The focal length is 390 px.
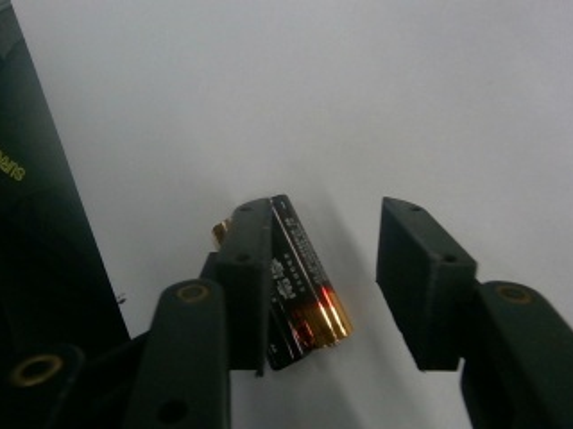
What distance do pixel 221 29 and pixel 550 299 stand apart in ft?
0.509

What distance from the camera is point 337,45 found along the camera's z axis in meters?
0.150

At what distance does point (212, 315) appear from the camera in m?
0.065

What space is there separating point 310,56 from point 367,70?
2.3 cm

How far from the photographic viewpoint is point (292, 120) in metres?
0.146

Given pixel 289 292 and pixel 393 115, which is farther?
pixel 393 115

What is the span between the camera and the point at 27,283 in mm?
203

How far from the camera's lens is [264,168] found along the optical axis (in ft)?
0.470

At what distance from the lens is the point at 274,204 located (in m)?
0.123

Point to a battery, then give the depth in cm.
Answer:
[299,288], 12.1 cm

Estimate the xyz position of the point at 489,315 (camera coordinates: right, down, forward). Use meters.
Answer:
(0.033, 0.017, 0.064)

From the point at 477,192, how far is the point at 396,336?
57mm

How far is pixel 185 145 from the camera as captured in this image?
0.485ft

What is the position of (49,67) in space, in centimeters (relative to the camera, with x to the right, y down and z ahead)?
(-9.8, -6.1, 16.0)

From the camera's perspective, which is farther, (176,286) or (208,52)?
(208,52)

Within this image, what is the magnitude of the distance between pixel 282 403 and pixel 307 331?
2.8cm

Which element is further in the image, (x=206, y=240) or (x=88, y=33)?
(x=88, y=33)

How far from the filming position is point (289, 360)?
120mm
